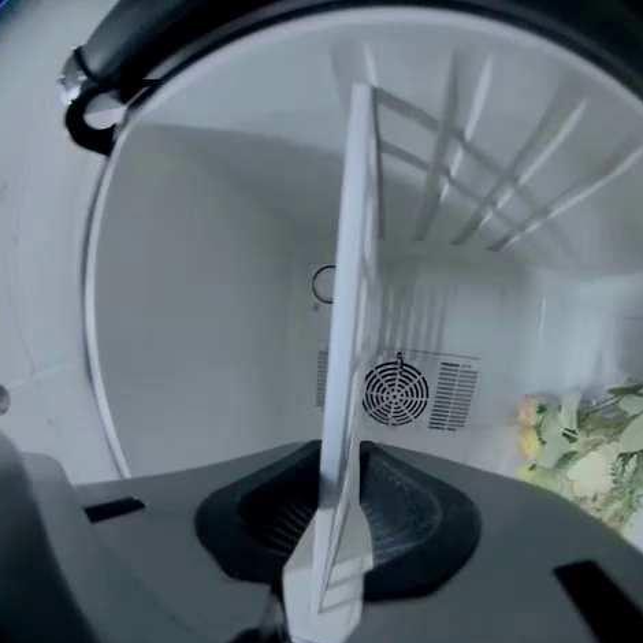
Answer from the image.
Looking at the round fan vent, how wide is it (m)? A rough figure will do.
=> Roughly 0.08m.
